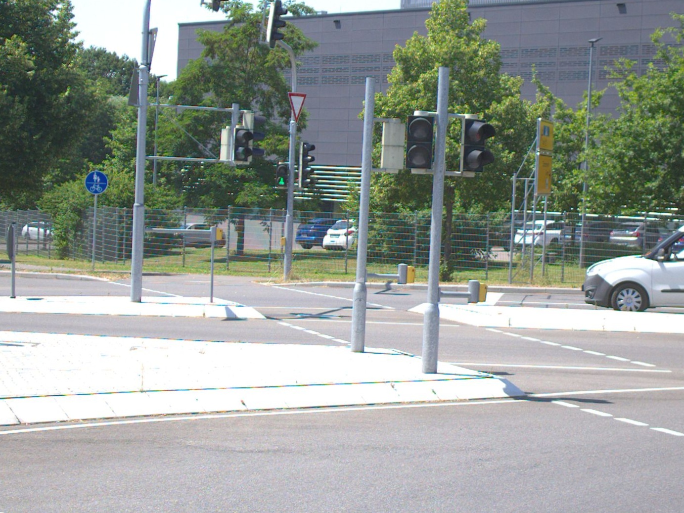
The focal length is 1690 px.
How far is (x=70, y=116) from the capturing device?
168 feet

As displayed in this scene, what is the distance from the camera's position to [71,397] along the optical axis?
13.4 meters

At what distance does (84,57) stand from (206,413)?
41.7 metres

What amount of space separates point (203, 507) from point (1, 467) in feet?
6.18

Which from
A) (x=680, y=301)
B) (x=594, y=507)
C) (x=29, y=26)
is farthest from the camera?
(x=29, y=26)

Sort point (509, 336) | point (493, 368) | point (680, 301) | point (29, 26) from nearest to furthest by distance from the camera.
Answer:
point (493, 368) < point (509, 336) < point (680, 301) < point (29, 26)

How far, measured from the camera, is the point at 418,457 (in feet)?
39.5

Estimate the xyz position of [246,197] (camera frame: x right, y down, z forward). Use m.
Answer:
(-3.53, -2.17, 62.41)

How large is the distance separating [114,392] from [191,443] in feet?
6.40

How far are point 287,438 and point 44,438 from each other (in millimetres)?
1916

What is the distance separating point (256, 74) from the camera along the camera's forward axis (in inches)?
2475

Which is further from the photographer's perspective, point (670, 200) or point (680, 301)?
point (670, 200)

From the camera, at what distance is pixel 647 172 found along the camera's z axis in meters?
49.8

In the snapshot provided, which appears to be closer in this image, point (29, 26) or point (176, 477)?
point (176, 477)

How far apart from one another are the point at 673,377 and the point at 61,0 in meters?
35.4

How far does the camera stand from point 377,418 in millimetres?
14567

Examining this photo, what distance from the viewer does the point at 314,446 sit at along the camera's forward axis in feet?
40.5

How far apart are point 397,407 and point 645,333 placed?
1188cm

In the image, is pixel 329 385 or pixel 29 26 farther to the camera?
pixel 29 26

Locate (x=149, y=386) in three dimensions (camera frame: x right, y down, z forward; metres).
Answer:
(-1.67, 1.12, 14.66)

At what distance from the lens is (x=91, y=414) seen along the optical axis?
13.2 meters

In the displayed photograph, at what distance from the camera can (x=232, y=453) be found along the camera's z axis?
1180cm

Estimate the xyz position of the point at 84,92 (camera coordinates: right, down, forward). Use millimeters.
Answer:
(-7759, -4907, 51060)
